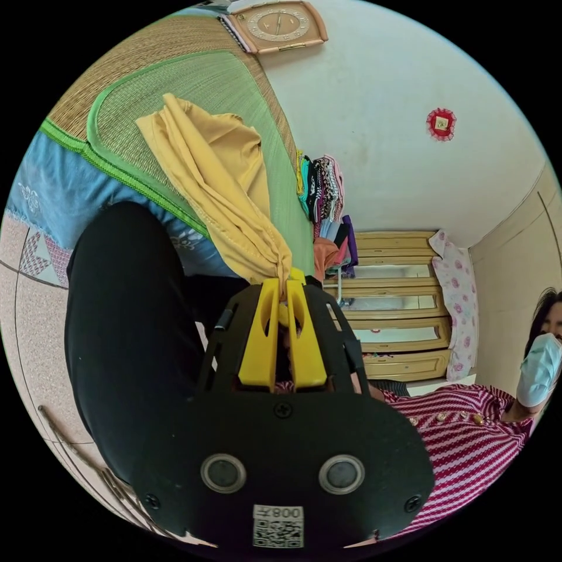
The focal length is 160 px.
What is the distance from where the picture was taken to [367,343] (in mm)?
2034

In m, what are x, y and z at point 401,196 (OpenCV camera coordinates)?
(1.508, -1.141, 1.602)

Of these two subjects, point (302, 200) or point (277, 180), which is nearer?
point (277, 180)

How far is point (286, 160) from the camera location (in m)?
0.96

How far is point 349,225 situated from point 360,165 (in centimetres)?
81.7

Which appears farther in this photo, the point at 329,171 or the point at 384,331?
the point at 384,331

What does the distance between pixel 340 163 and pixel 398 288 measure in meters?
1.91

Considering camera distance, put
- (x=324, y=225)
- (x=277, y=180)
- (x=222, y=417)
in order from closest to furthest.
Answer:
(x=222, y=417) < (x=277, y=180) < (x=324, y=225)

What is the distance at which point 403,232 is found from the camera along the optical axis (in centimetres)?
223.5

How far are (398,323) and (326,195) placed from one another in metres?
2.04

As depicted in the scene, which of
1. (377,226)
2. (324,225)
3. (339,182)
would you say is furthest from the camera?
(377,226)

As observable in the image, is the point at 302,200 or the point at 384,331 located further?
the point at 384,331

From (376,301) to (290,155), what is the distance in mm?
2168

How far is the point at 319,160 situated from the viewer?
46.17 inches

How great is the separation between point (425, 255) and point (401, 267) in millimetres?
490

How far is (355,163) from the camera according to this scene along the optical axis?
1.31 m

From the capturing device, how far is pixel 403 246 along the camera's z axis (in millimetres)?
2190

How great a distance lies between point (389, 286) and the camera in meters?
2.19

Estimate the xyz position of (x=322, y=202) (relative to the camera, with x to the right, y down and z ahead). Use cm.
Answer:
(31.2, -67.3, 121.3)

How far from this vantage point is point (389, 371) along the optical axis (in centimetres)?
188.2

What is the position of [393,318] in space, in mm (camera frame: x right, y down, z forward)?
(1592, 478, 2073)

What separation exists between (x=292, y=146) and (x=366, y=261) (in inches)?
75.02

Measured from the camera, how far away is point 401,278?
2146 mm
